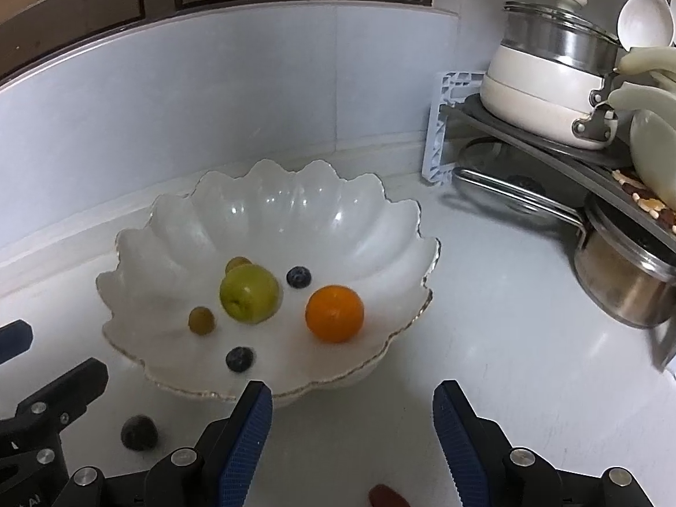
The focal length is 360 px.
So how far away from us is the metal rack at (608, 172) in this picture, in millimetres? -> 283 mm
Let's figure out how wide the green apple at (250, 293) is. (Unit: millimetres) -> 51 mm
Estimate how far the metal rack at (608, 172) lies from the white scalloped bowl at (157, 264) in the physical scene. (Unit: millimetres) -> 463 mm
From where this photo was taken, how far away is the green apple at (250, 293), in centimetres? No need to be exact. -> 27 cm
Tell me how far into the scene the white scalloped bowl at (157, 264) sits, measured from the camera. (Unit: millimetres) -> 307 mm
